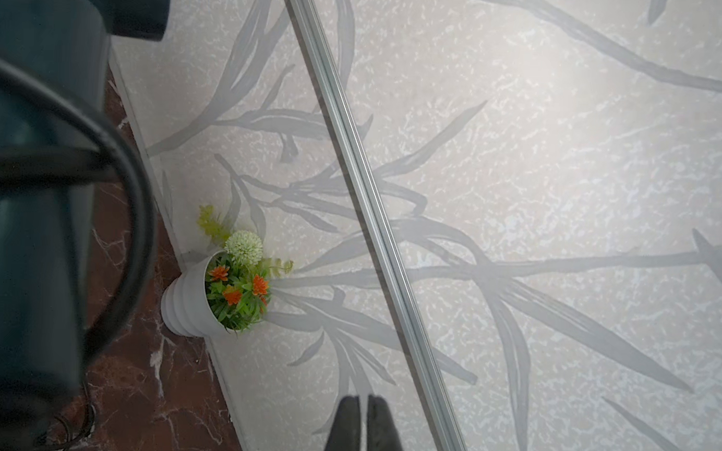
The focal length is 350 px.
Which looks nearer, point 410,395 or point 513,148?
point 513,148

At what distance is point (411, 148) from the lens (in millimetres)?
553

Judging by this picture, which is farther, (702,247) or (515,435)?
(515,435)

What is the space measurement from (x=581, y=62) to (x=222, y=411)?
0.779 meters

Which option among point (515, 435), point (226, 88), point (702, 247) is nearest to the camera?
point (702, 247)

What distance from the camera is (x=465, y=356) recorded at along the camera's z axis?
22.39 inches

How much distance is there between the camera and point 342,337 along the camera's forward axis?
0.626 m

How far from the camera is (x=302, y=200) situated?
24.21 inches

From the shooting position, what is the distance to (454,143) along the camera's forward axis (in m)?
0.534

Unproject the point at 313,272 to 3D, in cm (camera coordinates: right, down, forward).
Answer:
(-8.5, 7.6, 62.6)

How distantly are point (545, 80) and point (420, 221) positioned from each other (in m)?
0.259

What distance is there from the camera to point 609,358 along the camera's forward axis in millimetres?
509

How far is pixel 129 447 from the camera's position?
0.491 metres

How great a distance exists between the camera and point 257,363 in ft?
2.224

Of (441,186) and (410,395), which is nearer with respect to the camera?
(441,186)

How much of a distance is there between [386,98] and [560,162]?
0.887 ft

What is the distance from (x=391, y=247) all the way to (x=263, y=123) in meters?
0.307

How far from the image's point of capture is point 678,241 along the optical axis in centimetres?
46.7

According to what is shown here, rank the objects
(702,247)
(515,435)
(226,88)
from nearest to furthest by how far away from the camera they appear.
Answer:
(702,247)
(515,435)
(226,88)

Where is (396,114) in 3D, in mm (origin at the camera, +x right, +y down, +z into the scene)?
(56, -166, 552)

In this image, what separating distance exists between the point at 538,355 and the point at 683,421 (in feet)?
0.629

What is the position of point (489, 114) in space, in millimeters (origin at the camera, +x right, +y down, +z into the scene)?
(190, -154, 514)

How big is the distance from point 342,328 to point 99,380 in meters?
0.351
